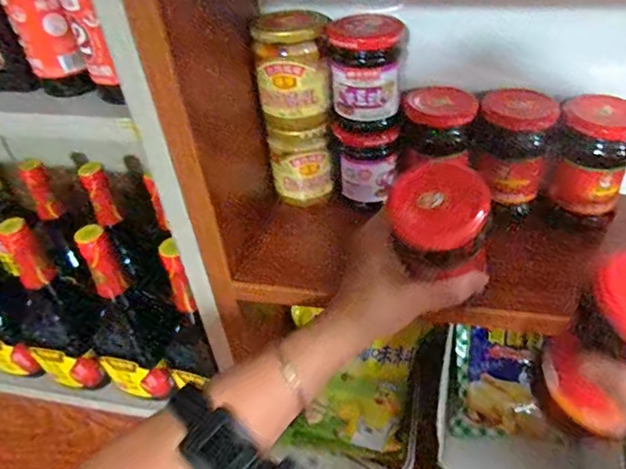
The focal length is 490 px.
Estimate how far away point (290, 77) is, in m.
0.41
